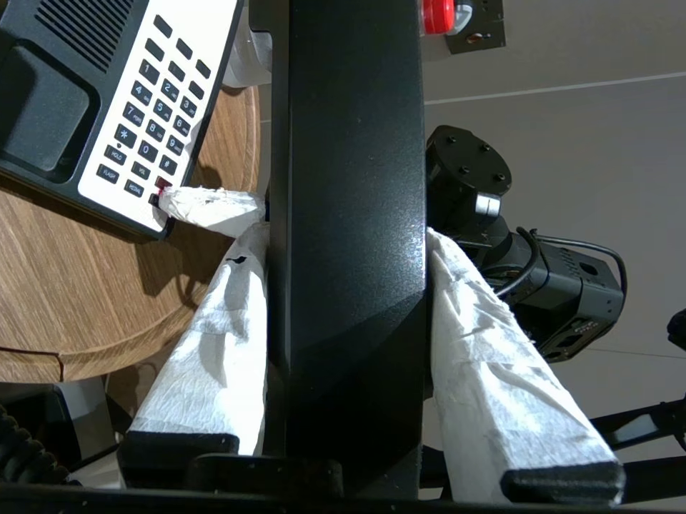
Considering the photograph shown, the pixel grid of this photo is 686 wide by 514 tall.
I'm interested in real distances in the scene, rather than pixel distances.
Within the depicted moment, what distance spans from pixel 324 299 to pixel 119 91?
244 mm

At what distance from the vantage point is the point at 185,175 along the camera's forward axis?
0.332m

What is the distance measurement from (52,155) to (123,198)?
5.2cm

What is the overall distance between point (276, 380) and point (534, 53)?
2.947 feet

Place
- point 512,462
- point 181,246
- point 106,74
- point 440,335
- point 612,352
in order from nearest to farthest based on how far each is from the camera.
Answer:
1. point 512,462
2. point 440,335
3. point 106,74
4. point 181,246
5. point 612,352

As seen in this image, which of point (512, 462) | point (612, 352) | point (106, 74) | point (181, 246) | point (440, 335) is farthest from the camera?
point (612, 352)

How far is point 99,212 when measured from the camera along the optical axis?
27.2 cm

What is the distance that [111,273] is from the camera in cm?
31.8

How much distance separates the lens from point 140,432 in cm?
6.2

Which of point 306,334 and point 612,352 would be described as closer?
point 306,334

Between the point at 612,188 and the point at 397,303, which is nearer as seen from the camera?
the point at 397,303

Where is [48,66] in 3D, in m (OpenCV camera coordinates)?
(-0.153, -0.099, 0.231)

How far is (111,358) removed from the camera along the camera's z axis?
1.044ft

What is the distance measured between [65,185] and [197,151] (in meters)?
0.110

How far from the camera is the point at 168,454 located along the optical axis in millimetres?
61

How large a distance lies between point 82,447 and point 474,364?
2.490ft

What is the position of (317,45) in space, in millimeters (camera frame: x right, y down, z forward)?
(-5, -44, 98)

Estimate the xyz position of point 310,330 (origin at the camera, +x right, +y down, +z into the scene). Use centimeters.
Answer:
(-0.7, 1.5, 9.3)

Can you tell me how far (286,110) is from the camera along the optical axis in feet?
0.318

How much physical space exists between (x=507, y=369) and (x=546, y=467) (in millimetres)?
17

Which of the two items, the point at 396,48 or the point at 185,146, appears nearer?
the point at 396,48

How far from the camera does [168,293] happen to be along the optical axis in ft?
1.224

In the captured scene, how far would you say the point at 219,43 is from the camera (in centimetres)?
34.4
